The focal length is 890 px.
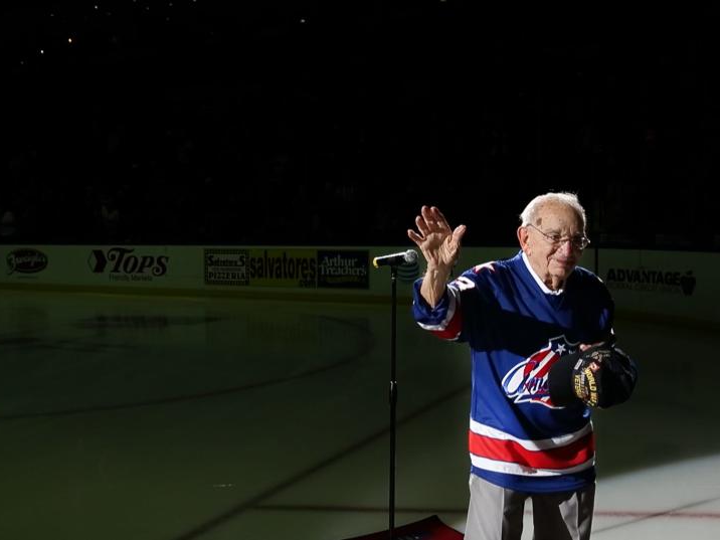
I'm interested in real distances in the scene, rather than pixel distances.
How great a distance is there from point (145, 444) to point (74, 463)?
21.8 inches

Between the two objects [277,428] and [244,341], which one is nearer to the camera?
[277,428]

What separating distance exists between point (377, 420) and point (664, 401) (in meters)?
2.46

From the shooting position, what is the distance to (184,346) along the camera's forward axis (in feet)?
34.3

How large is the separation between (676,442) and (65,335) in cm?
815

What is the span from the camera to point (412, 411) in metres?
6.86

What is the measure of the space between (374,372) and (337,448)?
3.02m

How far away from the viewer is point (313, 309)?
15.0 m

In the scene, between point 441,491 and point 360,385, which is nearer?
point 441,491

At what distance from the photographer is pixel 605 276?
13135 mm

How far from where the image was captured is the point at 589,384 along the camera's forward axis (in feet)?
7.19

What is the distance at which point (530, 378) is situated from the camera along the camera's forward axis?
7.82ft

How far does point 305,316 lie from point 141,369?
5366 mm

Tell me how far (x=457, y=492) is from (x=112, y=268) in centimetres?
1465

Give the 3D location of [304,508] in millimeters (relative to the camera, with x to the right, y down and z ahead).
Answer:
(-282, 1200, 4461)

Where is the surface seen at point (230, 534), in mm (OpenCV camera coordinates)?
(-595, 1217, 4062)

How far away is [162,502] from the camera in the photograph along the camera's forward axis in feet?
14.9

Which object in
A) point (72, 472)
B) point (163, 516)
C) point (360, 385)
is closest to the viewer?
point (163, 516)

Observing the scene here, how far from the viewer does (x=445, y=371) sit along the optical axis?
28.4 feet

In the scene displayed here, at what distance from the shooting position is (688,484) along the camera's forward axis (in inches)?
194

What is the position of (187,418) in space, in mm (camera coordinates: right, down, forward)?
(-1288, 1112, 6583)

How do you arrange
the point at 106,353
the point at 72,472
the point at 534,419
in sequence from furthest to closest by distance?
the point at 106,353
the point at 72,472
the point at 534,419

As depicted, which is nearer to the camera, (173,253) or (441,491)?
(441,491)
